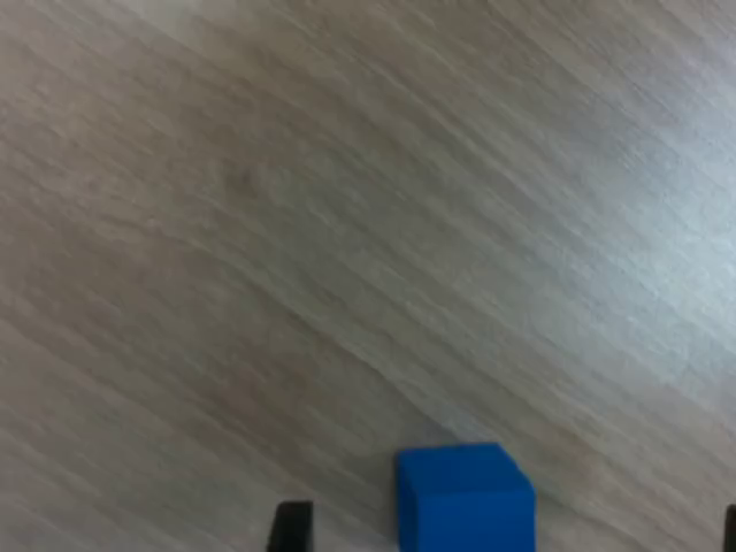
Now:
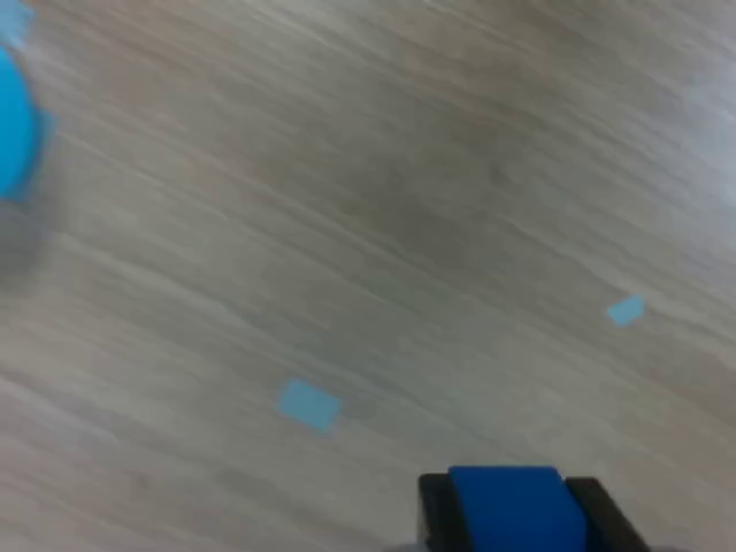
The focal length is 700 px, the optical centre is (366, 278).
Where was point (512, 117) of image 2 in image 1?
[274, 77]
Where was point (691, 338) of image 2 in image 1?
[573, 535]
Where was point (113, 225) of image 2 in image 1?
out of view
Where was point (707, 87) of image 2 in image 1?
[632, 80]
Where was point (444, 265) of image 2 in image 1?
[117, 354]
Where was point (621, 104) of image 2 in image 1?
[479, 85]
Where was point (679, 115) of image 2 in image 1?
[578, 123]
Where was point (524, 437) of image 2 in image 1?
out of view
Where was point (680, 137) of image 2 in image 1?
[577, 164]
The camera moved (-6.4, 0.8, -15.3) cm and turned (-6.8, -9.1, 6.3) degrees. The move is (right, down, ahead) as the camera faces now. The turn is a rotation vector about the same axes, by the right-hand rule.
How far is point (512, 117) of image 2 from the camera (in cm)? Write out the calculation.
Match in image 1: (274, 77)
Lens distortion: small
Corrected for the turn = (274, 77) rotated by (6.8, 9.1, -6.3) degrees = (357, -8)
Shift in x = 357 - 512 = -155 px
Pixels from centre = 357 - 366 = -9 px
Depth = (focal length * move right - pixels from centre * move ahead) / shift = (700 * (-6.4) - (-9) * (-15.3)) / (-155) = (-4480 - 137.7) / (-155) = -4617.7 / (-155) = 29.8 cm
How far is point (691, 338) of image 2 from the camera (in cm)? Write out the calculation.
Match in image 1: (573, 535)
Lens distortion: small
Corrected for the turn = (573, 535) rotated by (6.8, 9.1, -6.3) degrees = (715, 427)
Shift in y = 427 - 338 = 89 px
Pixels from centre = 427 - 278 = 149 px
Depth = (focal length * move down - pixels from centre * move ahead) / shift = (700 * 0.8 - 149 * (-15.3)) / 89 = (560 - (-2279.7)) / 89 = 2839.7 / 89 = 31.9 cm
